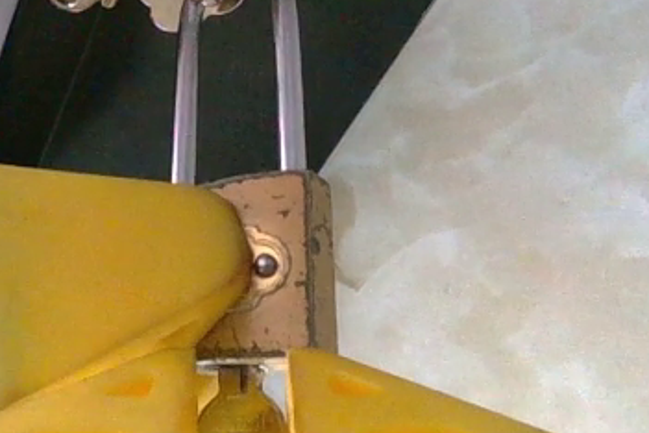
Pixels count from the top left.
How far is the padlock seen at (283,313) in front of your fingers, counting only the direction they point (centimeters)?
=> 0.7
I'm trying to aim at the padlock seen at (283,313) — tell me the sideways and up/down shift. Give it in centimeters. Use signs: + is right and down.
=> (0.6, -0.6)
